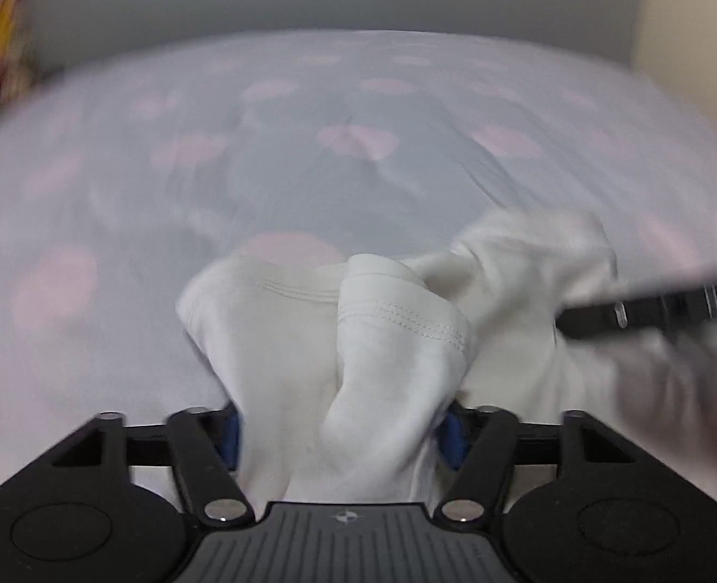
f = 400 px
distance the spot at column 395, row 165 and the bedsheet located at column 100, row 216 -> 9.2in
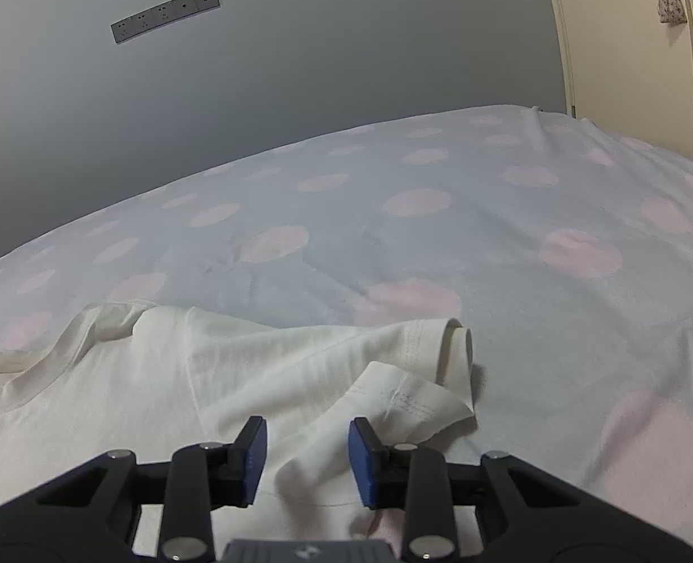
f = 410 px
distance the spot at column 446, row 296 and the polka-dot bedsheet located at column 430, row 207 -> 6.5in
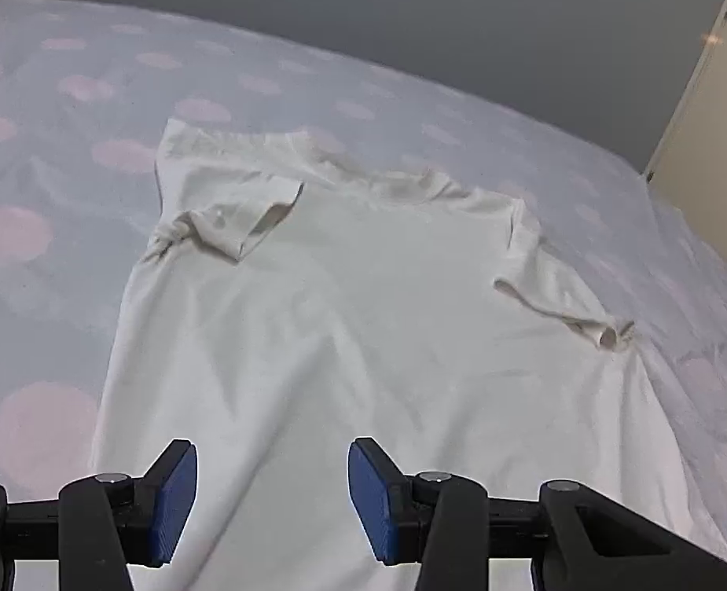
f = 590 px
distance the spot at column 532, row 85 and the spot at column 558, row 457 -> 68.5in
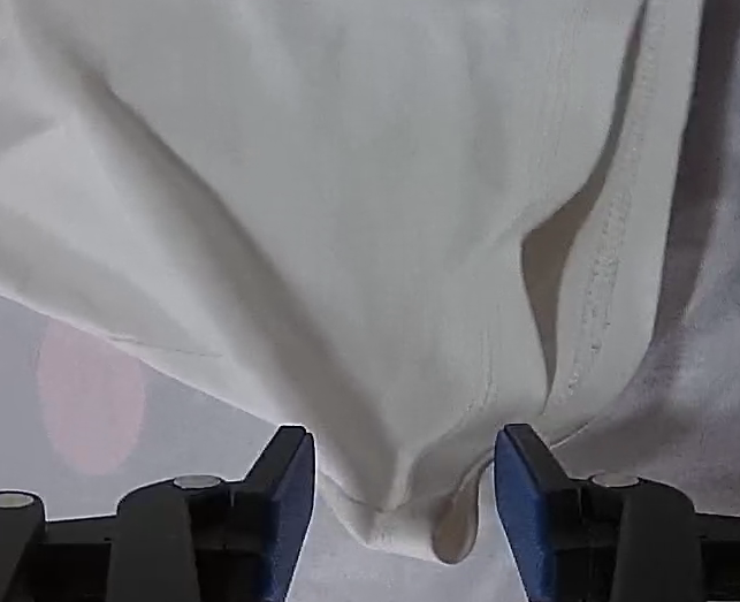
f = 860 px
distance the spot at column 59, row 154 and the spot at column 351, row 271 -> 5.9in
